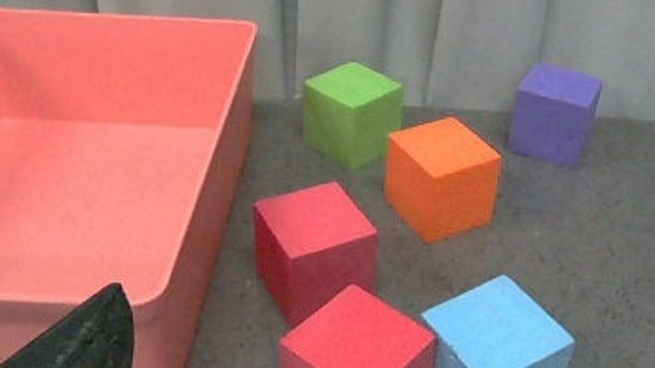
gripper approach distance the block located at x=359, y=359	209 millimeters
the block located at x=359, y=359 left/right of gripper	left
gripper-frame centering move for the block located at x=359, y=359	17 millimeters to the left and 208 millimeters down
